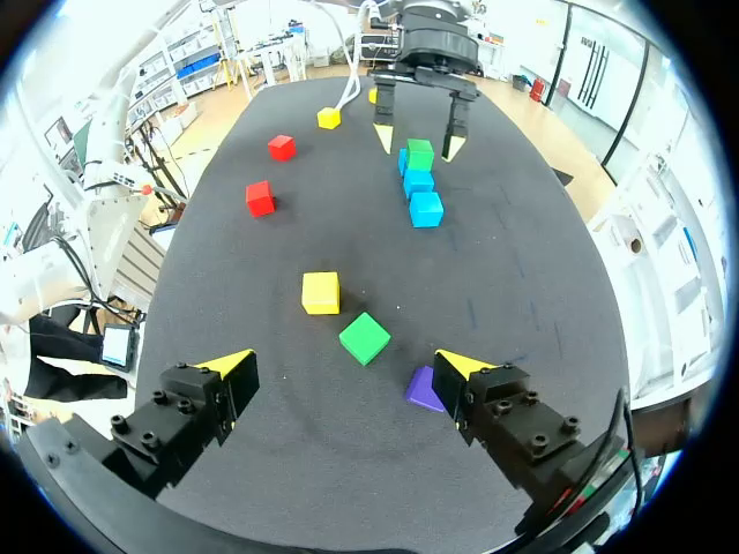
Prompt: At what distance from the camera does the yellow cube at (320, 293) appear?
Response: 20.7 centimeters

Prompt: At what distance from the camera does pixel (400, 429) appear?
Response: 17.4 centimeters

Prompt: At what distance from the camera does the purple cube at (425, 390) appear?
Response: 16.3 centimeters

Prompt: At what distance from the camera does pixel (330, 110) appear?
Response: 37.8 centimeters

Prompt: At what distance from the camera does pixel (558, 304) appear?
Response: 21.8 centimeters

